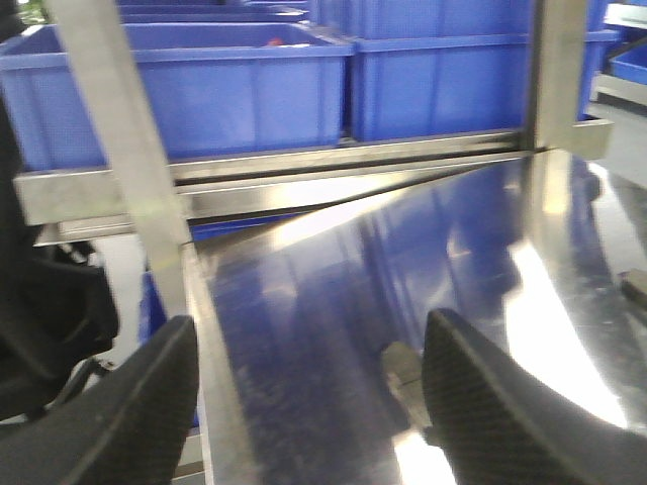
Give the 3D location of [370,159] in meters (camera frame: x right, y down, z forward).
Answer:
(0.095, -0.095, 0.790)

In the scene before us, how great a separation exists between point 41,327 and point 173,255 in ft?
1.56

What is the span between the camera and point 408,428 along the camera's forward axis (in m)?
0.39

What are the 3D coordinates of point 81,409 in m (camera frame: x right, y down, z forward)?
(-0.036, 0.030, 0.078)

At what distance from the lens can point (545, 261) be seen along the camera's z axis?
56.0 cm

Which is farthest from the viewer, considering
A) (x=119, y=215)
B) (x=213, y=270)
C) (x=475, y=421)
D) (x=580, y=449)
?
(x=119, y=215)

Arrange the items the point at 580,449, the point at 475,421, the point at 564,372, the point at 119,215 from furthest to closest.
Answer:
1. the point at 119,215
2. the point at 564,372
3. the point at 475,421
4. the point at 580,449

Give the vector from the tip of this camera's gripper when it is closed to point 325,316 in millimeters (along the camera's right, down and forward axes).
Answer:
(15, 72, 397)

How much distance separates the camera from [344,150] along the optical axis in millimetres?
766

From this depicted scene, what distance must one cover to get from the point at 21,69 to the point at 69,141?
10.4 cm

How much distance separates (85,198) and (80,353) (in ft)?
1.81

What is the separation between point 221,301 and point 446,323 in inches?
18.99

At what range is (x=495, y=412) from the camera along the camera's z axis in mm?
81

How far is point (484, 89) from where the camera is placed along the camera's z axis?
842 millimetres

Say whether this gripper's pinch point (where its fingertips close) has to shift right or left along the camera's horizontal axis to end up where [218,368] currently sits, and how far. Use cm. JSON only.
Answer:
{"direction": "left", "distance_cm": 8.7}

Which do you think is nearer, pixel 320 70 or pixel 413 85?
pixel 320 70

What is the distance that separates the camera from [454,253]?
59.3cm

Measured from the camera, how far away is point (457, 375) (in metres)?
0.10

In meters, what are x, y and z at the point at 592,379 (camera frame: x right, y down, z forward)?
(0.232, 0.132, 0.412)

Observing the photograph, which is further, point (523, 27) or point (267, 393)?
point (523, 27)

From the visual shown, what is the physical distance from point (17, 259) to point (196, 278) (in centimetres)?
52.7

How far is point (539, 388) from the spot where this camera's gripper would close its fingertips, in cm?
5.3

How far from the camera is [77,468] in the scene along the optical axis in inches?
2.44

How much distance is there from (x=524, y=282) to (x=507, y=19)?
0.48 meters

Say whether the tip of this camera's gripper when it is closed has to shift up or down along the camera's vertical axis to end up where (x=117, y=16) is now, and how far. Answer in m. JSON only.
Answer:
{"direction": "up", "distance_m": 0.249}

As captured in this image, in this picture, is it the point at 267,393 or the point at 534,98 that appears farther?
the point at 534,98

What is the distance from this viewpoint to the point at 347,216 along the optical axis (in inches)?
27.83
